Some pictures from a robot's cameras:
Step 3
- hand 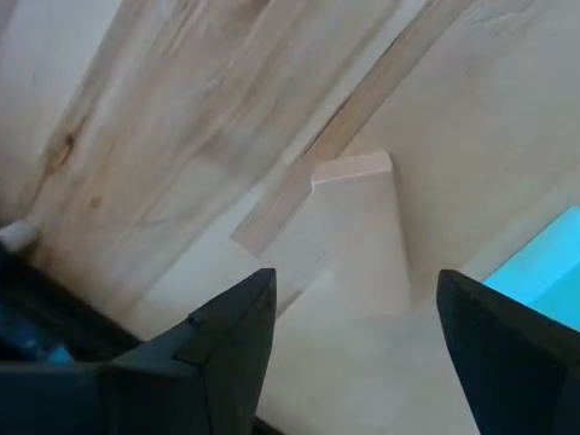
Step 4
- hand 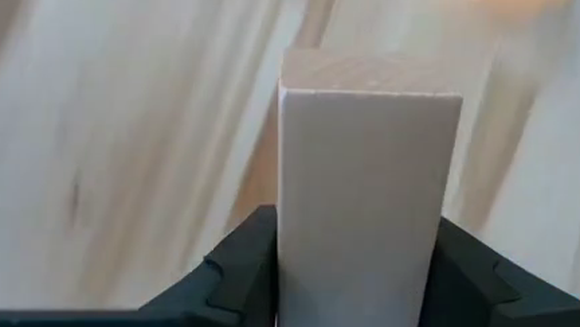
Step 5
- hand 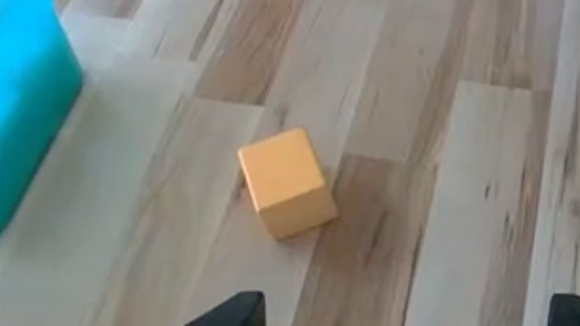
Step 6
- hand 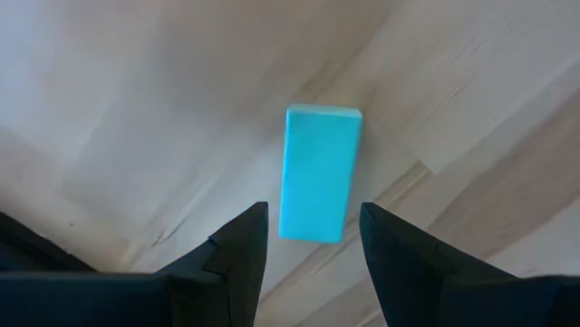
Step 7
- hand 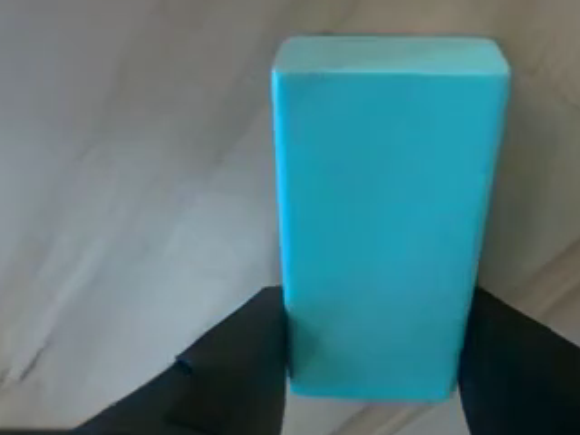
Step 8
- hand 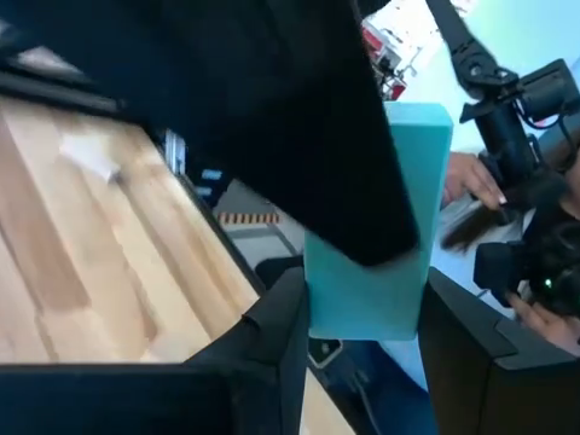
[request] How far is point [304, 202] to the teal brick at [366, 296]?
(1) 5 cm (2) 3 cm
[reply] 2
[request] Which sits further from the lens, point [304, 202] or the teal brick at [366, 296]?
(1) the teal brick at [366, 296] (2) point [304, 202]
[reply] 1
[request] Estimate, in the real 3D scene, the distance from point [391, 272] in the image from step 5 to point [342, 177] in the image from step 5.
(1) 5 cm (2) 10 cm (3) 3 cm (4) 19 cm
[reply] 1
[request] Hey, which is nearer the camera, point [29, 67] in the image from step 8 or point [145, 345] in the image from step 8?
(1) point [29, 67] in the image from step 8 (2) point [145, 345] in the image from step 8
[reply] 2
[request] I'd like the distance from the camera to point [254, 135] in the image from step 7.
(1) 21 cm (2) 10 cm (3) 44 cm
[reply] 2
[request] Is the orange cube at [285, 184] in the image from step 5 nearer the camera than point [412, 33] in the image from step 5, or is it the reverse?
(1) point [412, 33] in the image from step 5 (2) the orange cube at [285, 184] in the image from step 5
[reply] 2
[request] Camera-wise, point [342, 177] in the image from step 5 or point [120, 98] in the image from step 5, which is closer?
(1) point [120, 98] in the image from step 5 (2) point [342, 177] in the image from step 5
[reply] 2
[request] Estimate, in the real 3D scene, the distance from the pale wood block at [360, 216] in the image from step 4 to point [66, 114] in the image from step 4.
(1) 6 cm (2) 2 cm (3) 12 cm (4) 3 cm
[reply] 3
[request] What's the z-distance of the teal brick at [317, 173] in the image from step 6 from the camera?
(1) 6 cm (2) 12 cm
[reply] 2
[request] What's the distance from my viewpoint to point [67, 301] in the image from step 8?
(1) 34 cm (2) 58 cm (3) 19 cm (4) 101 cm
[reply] 1
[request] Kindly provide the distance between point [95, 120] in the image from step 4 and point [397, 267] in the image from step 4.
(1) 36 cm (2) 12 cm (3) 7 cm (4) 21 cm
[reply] 2
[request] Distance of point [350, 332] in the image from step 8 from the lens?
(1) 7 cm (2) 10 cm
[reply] 2
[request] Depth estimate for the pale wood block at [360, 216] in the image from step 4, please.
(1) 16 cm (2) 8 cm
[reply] 2
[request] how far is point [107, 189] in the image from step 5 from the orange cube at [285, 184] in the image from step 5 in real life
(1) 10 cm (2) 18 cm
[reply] 1
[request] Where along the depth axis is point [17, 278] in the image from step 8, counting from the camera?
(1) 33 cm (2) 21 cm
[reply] 1
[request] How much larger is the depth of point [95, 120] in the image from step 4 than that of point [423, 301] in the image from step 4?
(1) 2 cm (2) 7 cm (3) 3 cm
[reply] 2
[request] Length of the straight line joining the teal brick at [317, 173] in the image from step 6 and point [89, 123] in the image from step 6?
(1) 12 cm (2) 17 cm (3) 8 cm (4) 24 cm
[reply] 1
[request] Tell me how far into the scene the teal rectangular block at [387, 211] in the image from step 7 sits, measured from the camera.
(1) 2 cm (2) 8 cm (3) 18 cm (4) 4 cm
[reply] 2
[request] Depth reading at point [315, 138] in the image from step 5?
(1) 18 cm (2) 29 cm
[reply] 2
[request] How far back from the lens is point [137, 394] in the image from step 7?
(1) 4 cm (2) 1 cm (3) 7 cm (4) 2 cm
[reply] 3
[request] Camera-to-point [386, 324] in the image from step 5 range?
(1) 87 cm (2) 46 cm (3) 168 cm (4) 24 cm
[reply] 4
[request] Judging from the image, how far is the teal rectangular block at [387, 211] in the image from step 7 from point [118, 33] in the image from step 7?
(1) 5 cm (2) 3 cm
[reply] 1
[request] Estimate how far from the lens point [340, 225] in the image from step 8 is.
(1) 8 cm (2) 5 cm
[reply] 1
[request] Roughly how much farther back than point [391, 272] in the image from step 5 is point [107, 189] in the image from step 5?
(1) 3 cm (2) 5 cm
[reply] 2
